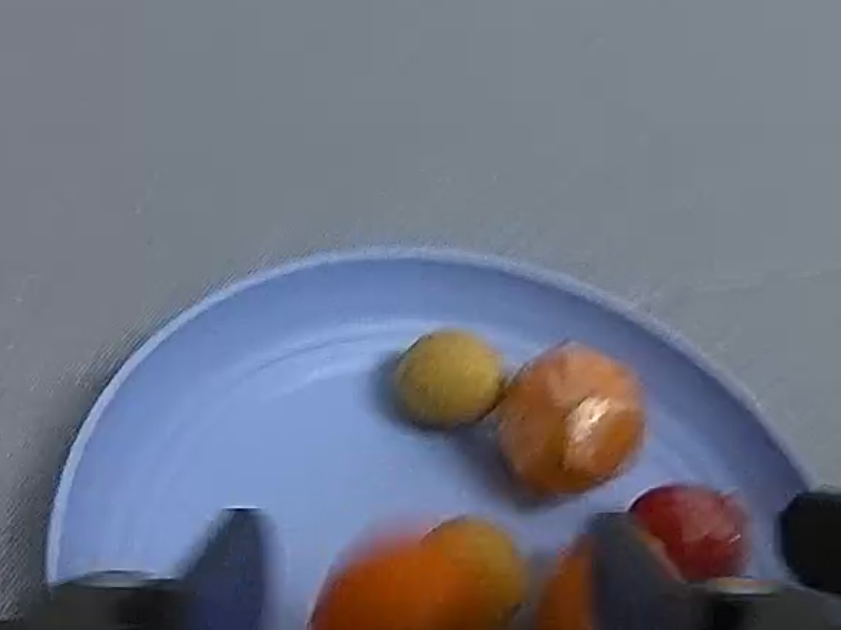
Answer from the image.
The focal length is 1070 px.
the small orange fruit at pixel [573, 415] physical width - 0.039 m
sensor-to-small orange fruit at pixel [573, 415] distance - 0.263 m
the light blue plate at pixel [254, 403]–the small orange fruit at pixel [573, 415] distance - 0.080 m
